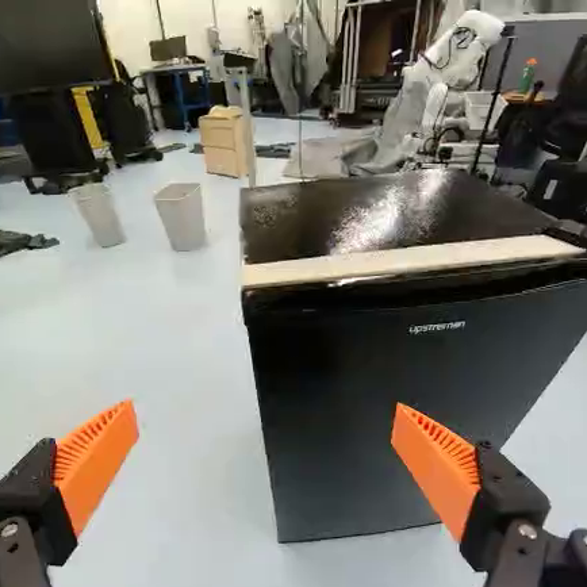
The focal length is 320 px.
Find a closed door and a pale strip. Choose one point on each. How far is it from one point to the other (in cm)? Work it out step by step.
Closed door: pixel (378, 407), depth ≈ 50.5 cm
Pale strip: pixel (419, 261), depth ≈ 39.9 cm
Difference across the image ≈ 20.4 cm
Depth difference = 50.5 − 39.9 = 10.6 cm
Total distance = √(difference across the image² + depth difference²) = √(20.4² + 10.6²) = 23.0 cm
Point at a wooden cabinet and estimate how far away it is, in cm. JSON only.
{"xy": [223, 142], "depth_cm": 320.3}
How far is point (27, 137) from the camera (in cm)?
344.6
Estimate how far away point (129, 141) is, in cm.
426.1
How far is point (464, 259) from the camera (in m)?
0.397
